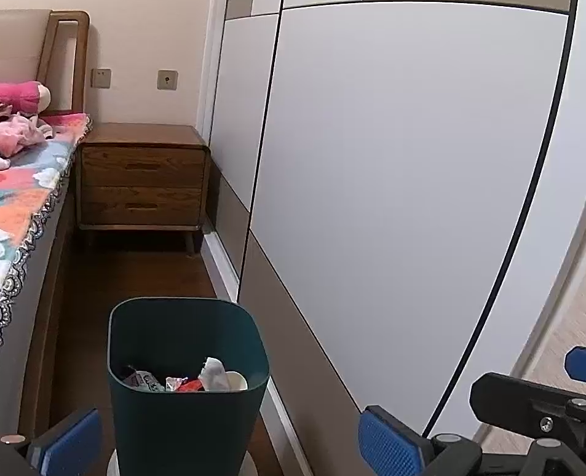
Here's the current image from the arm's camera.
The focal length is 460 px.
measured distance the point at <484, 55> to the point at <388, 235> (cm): 28.7
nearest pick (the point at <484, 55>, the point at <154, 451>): point at <484, 55>
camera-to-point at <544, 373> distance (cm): 37.2
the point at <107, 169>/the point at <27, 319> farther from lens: point at <107, 169>
